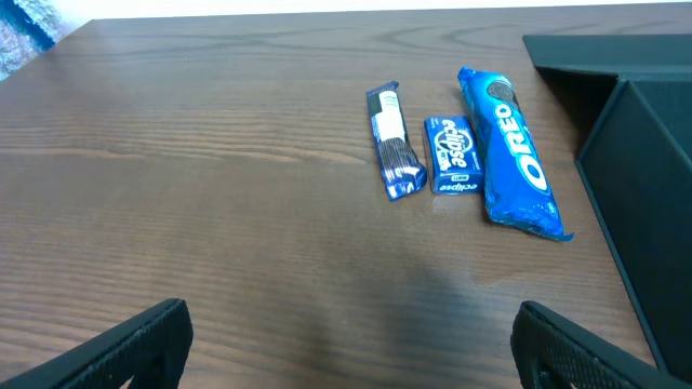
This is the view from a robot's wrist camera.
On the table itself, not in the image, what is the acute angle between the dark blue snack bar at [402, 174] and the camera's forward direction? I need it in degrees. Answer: 1
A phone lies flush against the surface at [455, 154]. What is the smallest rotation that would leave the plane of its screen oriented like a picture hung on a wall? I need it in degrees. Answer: 89
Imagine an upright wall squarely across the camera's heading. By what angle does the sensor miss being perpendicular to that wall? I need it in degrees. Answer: 42
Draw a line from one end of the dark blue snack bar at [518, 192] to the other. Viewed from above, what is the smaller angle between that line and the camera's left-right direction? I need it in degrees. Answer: 88
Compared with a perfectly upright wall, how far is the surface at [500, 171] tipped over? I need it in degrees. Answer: 54
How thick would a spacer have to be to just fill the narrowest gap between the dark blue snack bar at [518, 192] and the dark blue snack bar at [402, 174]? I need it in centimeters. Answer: 4.0
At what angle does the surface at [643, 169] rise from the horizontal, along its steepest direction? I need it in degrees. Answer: 89
